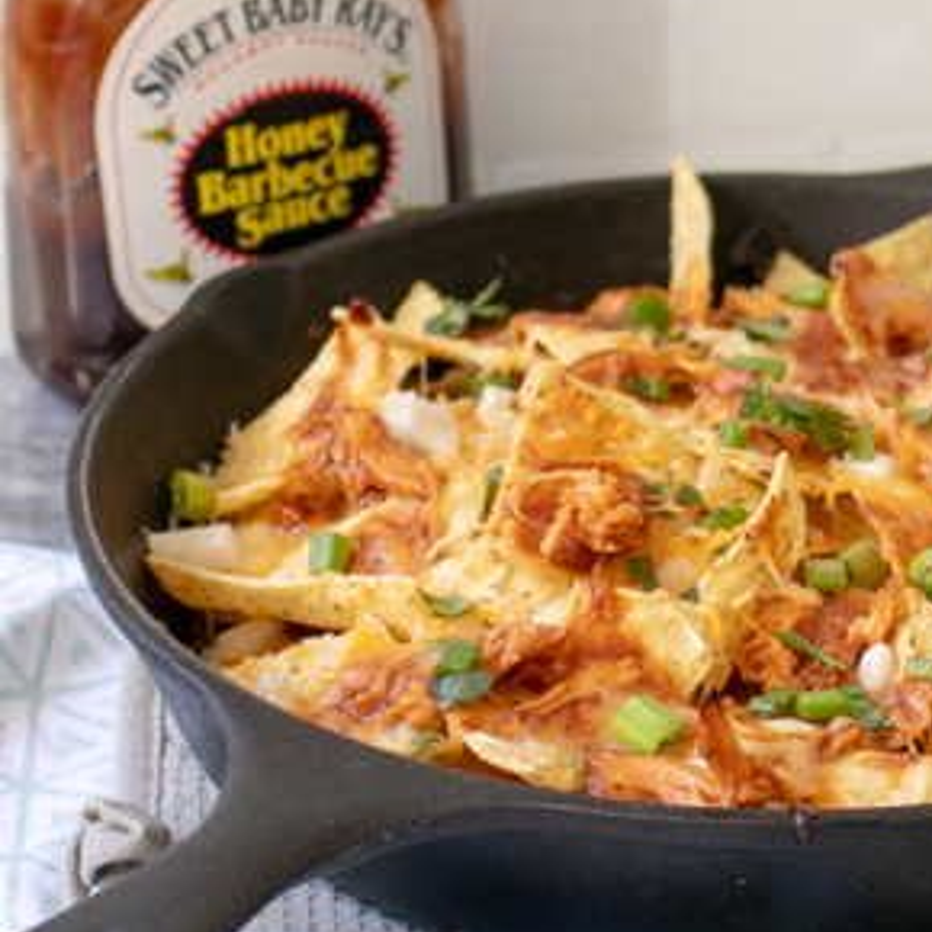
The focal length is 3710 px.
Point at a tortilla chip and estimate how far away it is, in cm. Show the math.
Position in the image: (294, 599)
Endpoints: (159, 583), (425, 615)
Size in pixels = sqrt((425 - 159)^2 + (615 - 583)^2) = 268 px
True size: about 4.9 cm
Depth = focal length * true size / size in pixels = 3710 * 4.9 / 268 = 67.8 cm
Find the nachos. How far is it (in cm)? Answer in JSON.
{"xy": [766, 541], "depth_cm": 67.4}
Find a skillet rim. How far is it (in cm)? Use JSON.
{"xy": [782, 824], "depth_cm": 58.8}
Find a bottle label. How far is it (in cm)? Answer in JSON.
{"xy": [265, 110], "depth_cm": 80.7}
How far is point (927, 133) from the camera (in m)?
0.948
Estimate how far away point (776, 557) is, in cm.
67.8
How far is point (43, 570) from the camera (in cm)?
77.9
